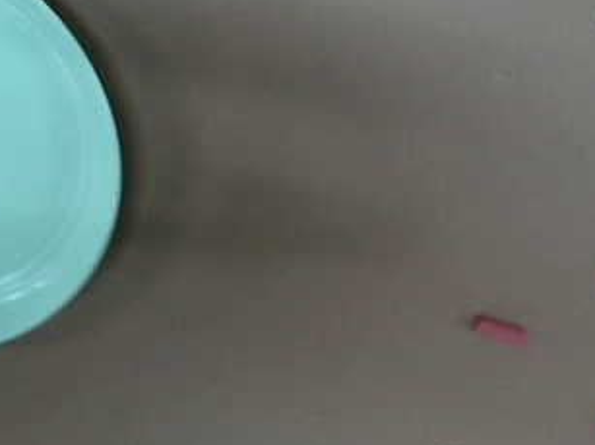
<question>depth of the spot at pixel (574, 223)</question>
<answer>37.2 cm.</answer>
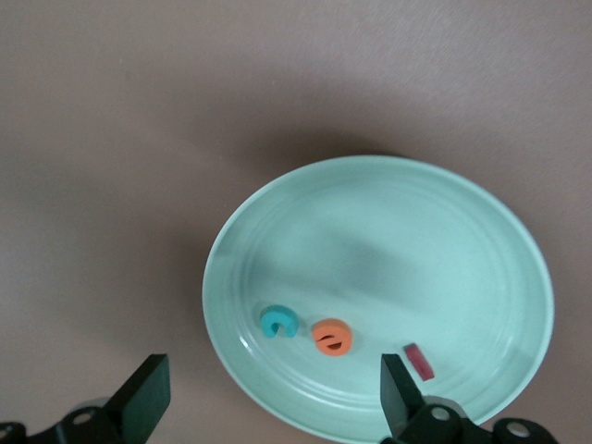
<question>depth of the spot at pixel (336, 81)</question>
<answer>18.8 cm.</answer>
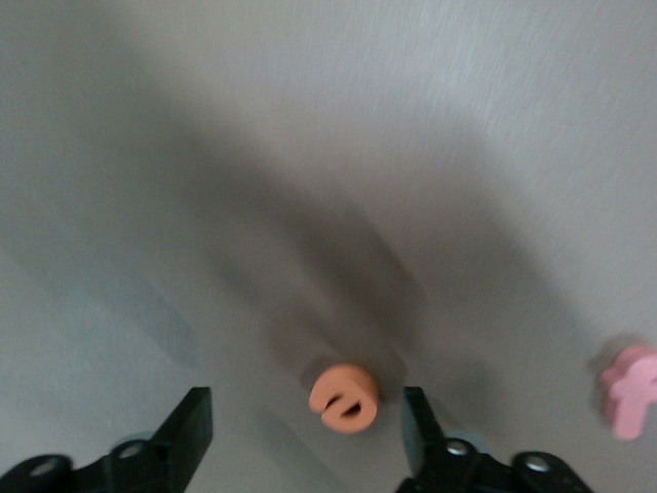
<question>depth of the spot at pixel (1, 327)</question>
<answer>18.4 cm.</answer>
